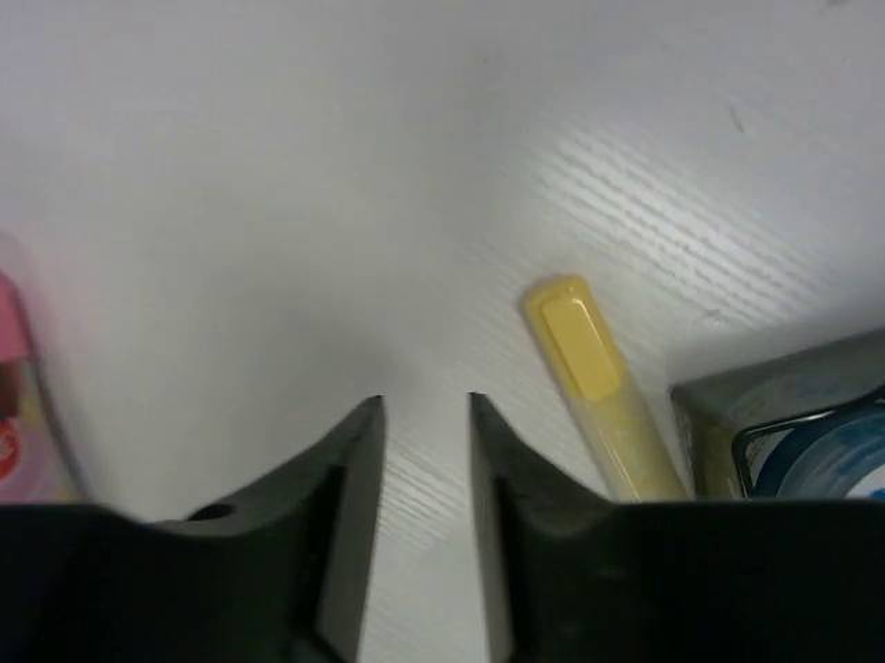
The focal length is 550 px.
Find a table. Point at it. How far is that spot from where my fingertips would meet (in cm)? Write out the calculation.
Where the fingertips would meet: at (425, 406), depth: about 14.9 cm
Table: at (208, 166), depth: about 20.7 cm
Ahead = object depth - fingertip depth = 20.7 - 14.9 = 5.8 cm
Right of the fingertips: about -8.5 cm
Down from the fingertips: about -8.4 cm
Straight-line distance = sqrt(ahead^2 + right^2 + down^2) = sqrt(5.8^2 + (-8.5)^2 + (-8.4)^2) = 13.3 cm
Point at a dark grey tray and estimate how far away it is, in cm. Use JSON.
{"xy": [719, 416], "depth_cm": 16.8}
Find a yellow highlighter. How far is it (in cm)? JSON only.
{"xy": [587, 373], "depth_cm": 19.4}
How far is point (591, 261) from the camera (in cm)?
20.4
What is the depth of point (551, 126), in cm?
19.8
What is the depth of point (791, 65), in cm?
19.1
